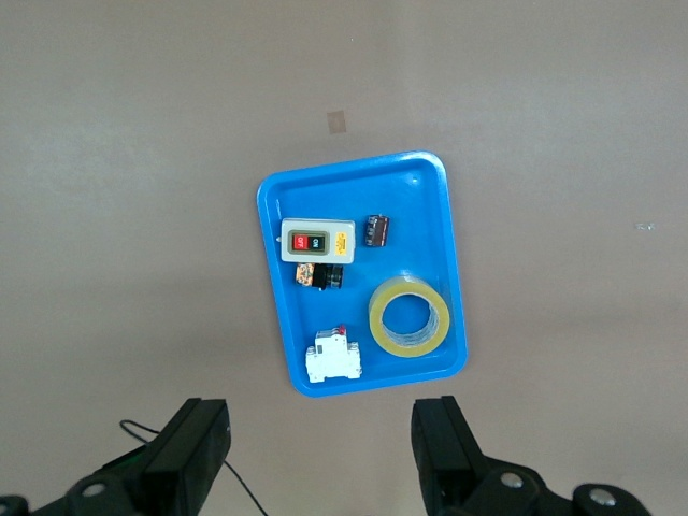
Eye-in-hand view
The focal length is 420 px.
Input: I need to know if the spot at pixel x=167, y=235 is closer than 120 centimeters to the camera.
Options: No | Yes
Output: Yes
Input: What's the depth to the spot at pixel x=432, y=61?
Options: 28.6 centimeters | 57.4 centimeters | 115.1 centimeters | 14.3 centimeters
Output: 57.4 centimeters
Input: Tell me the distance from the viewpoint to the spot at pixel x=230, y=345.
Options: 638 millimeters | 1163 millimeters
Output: 638 millimeters
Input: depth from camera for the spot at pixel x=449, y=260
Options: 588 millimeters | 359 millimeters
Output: 588 millimeters
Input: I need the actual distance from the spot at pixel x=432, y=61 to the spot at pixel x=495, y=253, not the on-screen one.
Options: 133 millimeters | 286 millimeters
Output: 286 millimeters
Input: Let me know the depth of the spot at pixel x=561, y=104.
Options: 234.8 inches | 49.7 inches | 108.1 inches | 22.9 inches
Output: 22.9 inches
